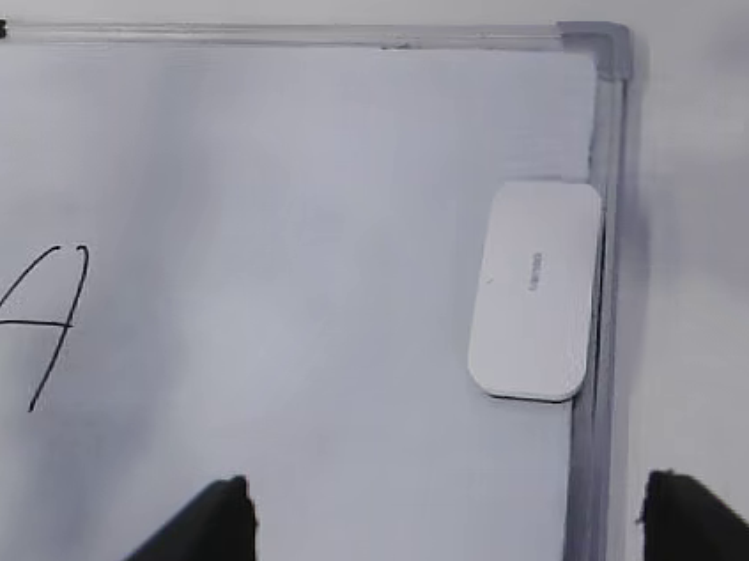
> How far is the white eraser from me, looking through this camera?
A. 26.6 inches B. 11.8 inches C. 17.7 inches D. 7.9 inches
C
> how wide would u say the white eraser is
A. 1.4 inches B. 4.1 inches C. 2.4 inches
C
